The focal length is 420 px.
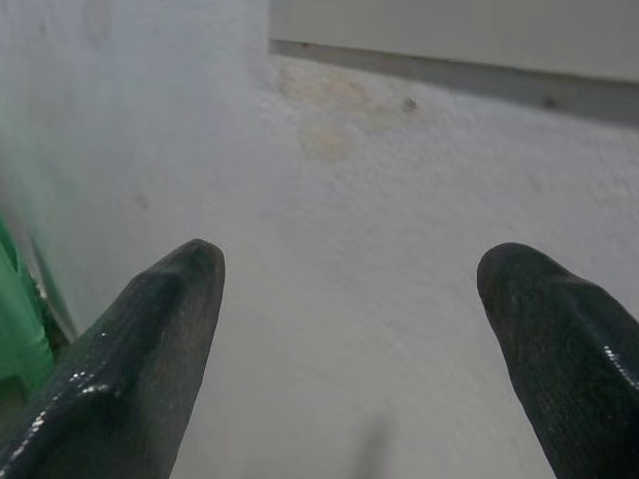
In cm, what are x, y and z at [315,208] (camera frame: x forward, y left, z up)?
(22.0, 0.2, 1.6)

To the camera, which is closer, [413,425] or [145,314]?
[145,314]

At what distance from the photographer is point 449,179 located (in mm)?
160

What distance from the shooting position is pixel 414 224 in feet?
0.586

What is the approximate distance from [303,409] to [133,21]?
0.967 ft

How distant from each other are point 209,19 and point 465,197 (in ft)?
0.558

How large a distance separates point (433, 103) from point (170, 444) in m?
0.137

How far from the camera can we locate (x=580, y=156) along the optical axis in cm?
12.6

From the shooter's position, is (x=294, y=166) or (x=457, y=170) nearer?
(x=457, y=170)

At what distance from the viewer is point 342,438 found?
0.273 m

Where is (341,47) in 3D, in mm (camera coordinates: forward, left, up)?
(175, -9, 81)

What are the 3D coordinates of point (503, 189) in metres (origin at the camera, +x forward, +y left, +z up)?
(0.146, -0.064, 0.018)

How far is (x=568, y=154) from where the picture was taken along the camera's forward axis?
128 millimetres

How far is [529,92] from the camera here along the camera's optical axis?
0.130 meters

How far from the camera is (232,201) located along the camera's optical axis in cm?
27.2

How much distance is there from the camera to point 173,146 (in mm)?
302

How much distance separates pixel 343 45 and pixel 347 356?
163 mm

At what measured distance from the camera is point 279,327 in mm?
282

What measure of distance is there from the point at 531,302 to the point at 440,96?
0.096 metres

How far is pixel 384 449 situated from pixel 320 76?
0.684 ft

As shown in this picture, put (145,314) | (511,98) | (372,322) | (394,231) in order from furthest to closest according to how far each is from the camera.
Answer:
(372,322) → (394,231) → (511,98) → (145,314)

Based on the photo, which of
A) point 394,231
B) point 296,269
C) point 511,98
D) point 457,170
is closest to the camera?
point 511,98

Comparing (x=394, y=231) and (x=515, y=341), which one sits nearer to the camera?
(x=515, y=341)
